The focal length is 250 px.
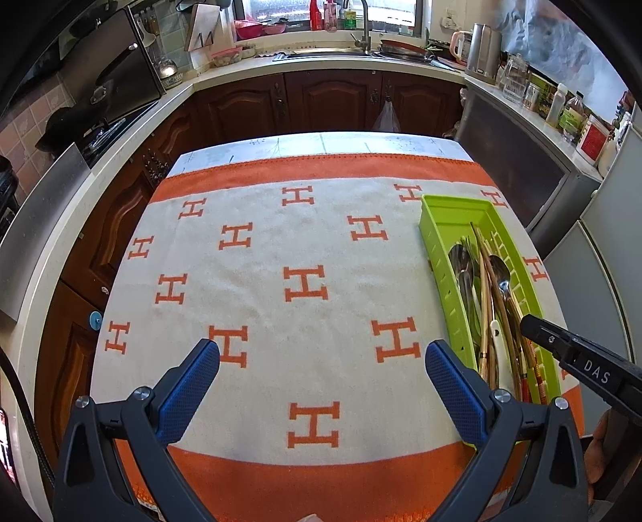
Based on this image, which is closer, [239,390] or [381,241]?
[239,390]

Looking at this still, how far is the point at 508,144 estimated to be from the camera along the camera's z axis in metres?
0.556

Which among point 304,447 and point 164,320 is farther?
point 164,320

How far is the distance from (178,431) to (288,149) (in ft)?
1.581

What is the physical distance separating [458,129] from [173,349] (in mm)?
1195

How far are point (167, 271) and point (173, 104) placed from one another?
635 mm

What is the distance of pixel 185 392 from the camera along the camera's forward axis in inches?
2.98

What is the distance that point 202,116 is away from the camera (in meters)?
0.766

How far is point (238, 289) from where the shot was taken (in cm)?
27.4

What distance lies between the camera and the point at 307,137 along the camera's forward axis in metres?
0.465

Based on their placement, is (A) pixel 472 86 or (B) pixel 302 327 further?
(A) pixel 472 86

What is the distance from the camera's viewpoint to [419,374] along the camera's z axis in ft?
0.703

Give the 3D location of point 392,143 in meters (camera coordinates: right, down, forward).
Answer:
(0.153, -0.268, 0.450)

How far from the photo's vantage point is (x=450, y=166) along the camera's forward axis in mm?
399

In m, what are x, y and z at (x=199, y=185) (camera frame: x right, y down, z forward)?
(-0.218, -0.157, 0.390)

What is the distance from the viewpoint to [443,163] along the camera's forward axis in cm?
40.2

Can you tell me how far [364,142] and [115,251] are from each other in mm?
584

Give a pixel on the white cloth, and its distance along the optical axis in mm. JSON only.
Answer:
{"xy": [257, 281], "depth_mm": 279}
